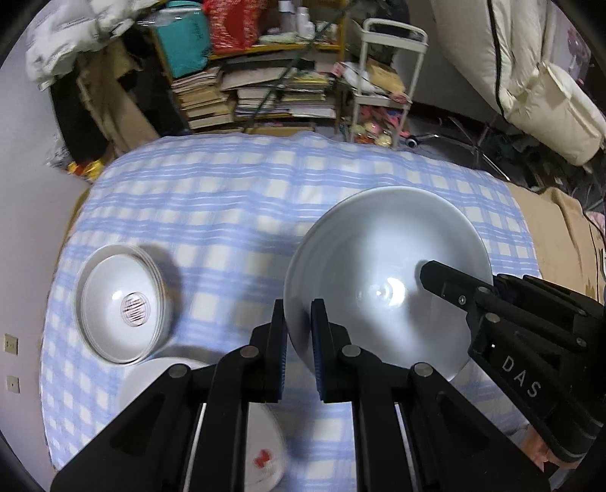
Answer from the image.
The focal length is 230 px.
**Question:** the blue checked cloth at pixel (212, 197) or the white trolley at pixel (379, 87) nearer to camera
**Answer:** The blue checked cloth.

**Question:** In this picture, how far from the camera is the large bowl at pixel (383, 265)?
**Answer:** Approx. 0.146 meters.

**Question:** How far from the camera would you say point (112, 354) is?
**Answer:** Approx. 0.191 meters.

